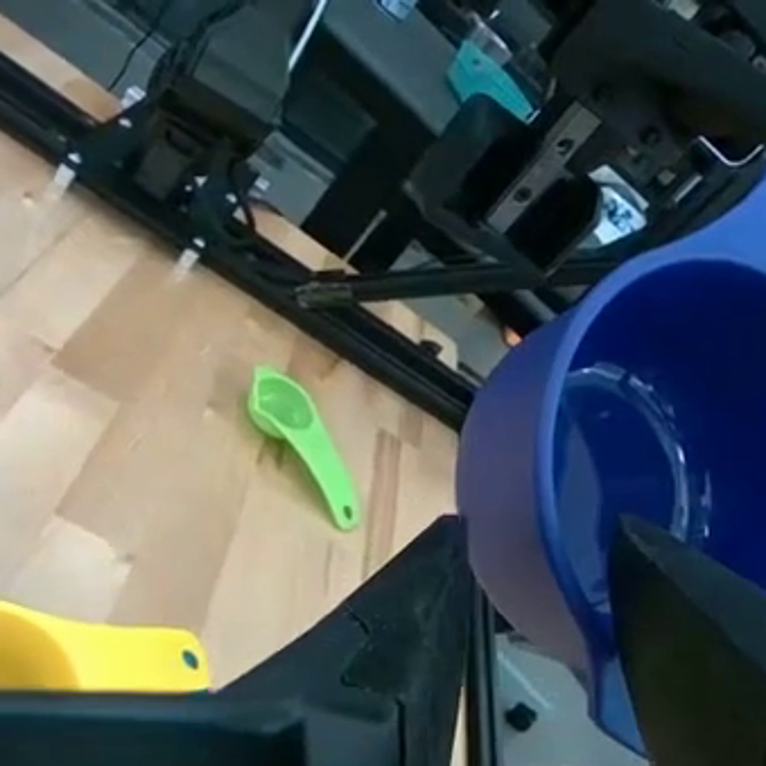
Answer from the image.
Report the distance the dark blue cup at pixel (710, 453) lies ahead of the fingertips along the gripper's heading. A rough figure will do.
Around 48 mm to go.
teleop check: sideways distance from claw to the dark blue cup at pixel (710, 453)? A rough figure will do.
About 42 mm to the right, I think.
